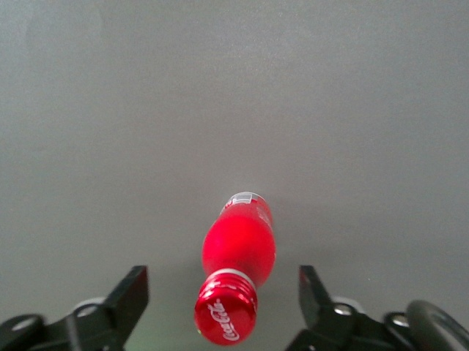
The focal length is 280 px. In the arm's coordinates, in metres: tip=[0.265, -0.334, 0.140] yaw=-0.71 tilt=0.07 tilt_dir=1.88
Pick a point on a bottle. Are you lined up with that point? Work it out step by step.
Bottle: pixel (238, 248)
Where the gripper would land: (220, 272)
Offset right in the picture ≈ 0.011 m
Offset up in the picture ≈ 0.013 m
Picture right, in the arm's axes = (cos(yaw), sin(yaw)) = (cos(-0.71), sin(-0.71)) = (0.758, -0.652)
Picture up, in the arm's axes = (-sin(yaw), cos(yaw)) = (0.652, 0.758)
Move = offset right × picture right + offset up × picture up = 0.011 × (0.758, -0.652) + 0.013 × (0.652, 0.758) = (0.017, 0.003) m
Goal = tip + move = (0.265, -0.334) + (0.017, 0.003) = (0.282, -0.331) m
Length of the move = √(0.017² + 0.003²) = 0.017 m
Lined up (within 0.02 m)? 0.017 < 0.02, so yes
